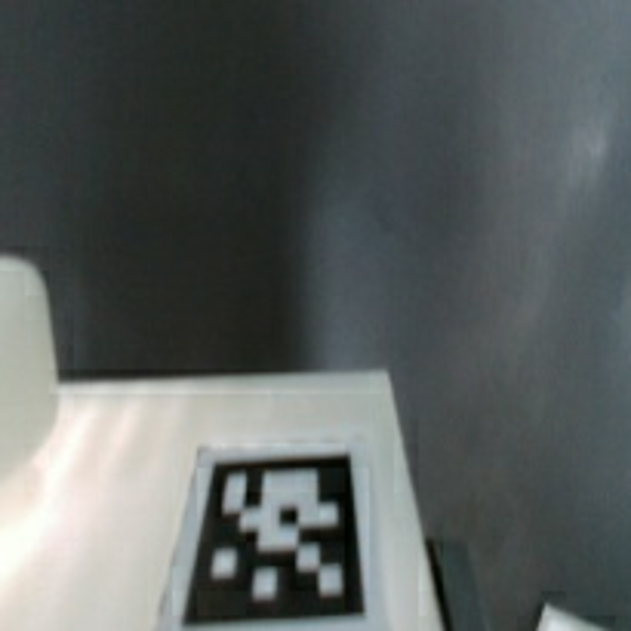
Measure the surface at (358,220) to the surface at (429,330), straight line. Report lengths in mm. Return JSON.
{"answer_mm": 25}
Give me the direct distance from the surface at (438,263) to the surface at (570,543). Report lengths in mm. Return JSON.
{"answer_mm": 63}
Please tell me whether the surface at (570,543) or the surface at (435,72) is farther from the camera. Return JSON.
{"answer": "surface at (570,543)"}
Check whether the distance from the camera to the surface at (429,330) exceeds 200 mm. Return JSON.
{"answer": false}
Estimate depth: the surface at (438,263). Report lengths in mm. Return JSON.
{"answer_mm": 118}
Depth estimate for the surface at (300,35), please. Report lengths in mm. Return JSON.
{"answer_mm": 106}
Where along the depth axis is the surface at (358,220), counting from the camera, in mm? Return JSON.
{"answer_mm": 115}
